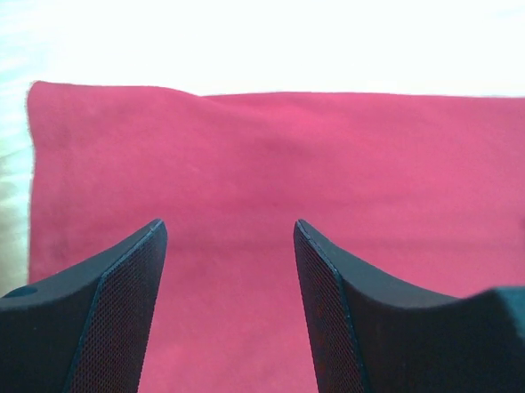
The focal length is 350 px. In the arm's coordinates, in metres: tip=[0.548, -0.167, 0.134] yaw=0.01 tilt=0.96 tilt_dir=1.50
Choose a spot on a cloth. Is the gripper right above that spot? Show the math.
Cloth: at (411, 180)
Where the gripper would land: (218, 221)
Gap right in the picture ≈ 0.151 m
Gap up in the picture ≈ 0.031 m
Picture right, in the arm's axes = (cos(yaw), sin(yaw)) = (cos(0.01), sin(0.01)) = (1.000, 0.010)
Picture up, in the arm's axes = (-sin(yaw), cos(yaw)) = (-0.010, 1.000)
Move = gap right × picture right + gap up × picture up = 0.151 × (1.000, 0.010) + 0.031 × (-0.010, 1.000) = (0.151, 0.033) m
New position = tip + move = (0.548, -0.167) + (0.151, 0.033) = (0.699, -0.134) m
Length of the move = √(0.151² + 0.033²) = 0.155 m
Lined up (within 0.02 m)? 0.155 ≥ 0.02, so no
